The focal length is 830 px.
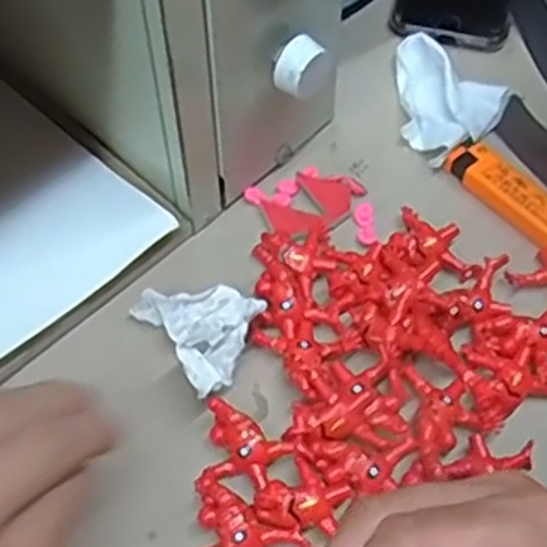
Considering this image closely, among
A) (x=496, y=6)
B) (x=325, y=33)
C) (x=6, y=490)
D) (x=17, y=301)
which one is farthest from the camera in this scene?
(x=496, y=6)

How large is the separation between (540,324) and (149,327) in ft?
0.588

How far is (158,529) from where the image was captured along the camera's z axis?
0.332 metres

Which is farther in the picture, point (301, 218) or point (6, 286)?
point (301, 218)

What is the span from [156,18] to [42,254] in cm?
12.9

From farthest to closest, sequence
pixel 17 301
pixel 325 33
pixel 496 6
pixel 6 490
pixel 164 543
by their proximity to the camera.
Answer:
pixel 496 6 → pixel 325 33 → pixel 17 301 → pixel 164 543 → pixel 6 490

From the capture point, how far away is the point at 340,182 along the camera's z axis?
1.424ft

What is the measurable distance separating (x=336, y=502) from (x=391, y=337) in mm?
77

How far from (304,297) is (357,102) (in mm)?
174

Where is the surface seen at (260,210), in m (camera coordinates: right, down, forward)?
(-0.007, -0.031, 0.426)

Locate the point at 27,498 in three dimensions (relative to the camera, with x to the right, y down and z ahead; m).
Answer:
(-0.073, 0.067, 0.241)

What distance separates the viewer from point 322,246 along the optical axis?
1.333 feet

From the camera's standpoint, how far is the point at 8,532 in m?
0.230

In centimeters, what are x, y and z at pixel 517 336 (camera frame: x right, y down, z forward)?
(10.9, 2.8, 37.0)

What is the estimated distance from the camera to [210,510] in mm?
327

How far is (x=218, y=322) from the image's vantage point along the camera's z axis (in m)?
0.368

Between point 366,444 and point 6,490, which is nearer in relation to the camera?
point 6,490

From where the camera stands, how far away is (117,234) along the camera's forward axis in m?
0.397

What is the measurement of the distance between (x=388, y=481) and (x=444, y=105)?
0.211m

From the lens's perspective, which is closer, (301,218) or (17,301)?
(17,301)

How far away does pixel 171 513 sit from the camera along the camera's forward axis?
0.337 m

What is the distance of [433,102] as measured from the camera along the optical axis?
455 millimetres
